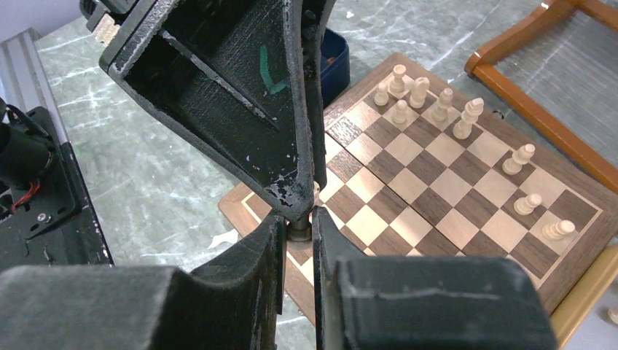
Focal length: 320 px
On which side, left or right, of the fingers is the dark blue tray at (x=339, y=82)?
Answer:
right
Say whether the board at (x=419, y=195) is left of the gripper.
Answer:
nope
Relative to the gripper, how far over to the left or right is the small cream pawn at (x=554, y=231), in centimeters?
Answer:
21.6 to the right
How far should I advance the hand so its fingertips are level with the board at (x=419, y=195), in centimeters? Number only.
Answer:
10.6
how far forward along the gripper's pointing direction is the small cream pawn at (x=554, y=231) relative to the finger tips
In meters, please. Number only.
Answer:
0.057
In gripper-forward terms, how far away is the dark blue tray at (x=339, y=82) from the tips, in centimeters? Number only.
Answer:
25.7
